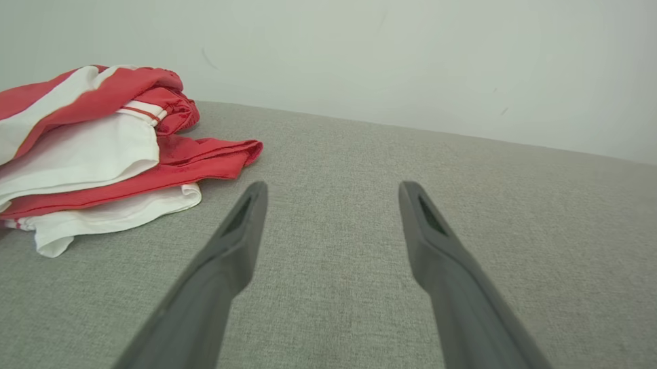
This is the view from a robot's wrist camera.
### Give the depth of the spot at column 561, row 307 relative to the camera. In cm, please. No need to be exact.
Estimated at 22 cm.

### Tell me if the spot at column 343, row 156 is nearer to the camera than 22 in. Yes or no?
yes

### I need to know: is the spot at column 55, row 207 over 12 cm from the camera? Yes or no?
yes

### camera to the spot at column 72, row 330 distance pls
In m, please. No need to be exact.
It's about 0.18 m away.

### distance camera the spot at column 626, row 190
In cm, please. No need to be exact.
That's 37 cm.

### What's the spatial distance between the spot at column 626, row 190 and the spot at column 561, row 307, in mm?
Somewhere around 242 mm.

